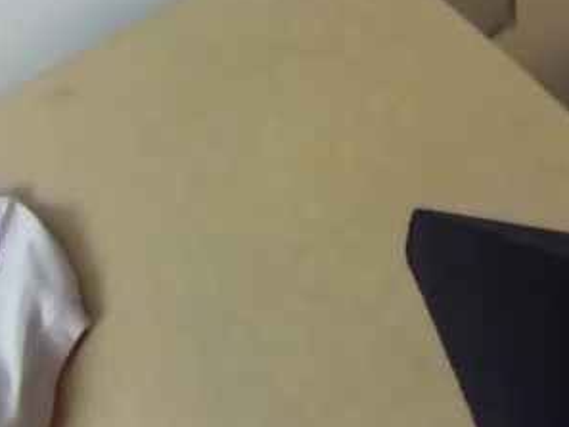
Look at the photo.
<question>From the camera's point of view, is the point at (493, 295) more than 5 centimeters away? True or false?</question>
<answer>True</answer>
<question>Please determine how far apart the point at (535, 150) and the point at (405, 426) are. Use centimetres.</question>
<answer>18.8</answer>
<question>In this picture, how far from the camera is the point at (68, 349)? Use centimetres.</question>
<answer>41.6</answer>
<question>please estimate depth for the point at (435, 192)
Use centimetres.</question>
<answer>40.8</answer>
